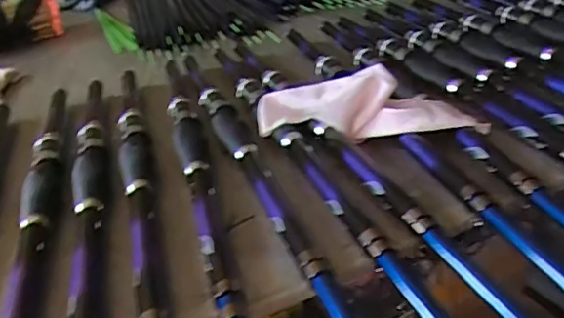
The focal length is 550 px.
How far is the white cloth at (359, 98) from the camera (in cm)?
52.6
